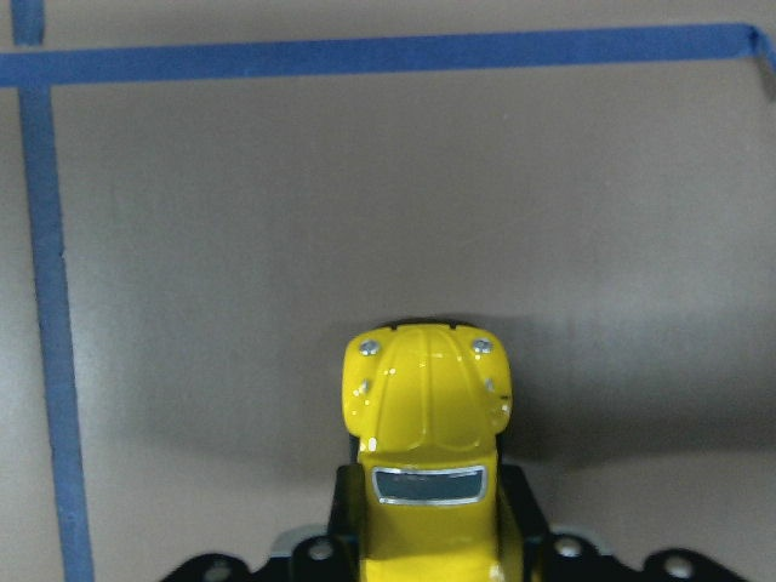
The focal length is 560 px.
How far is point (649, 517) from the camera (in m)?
0.182
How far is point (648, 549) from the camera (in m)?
0.183
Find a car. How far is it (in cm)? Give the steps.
Position in the image: (427, 384)
Edge pixels: (357, 451), (497, 451)
Size in the image = 497 - 357 = 140 px
Physical size ~ 3.6 cm
Depth = focal length * physical size / size in the image = 560 * 3.6 / 140 = 14.4 cm
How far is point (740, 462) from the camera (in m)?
0.179
